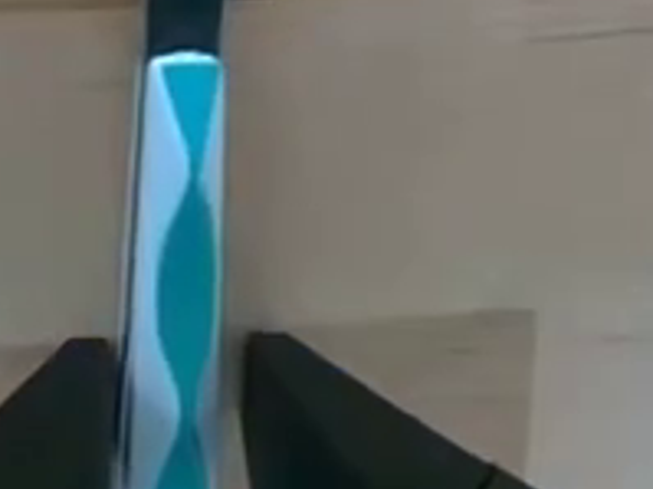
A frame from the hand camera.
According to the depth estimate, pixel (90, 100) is 9.3 cm from the camera.
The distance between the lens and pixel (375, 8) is 9.6 cm.
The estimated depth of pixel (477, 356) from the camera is 11.1 cm.
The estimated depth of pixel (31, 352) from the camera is 10.4 cm.
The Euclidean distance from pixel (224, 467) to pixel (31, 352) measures 2.2 cm.
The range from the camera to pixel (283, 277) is 10.7 cm.
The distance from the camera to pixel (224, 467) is 10.5 cm.
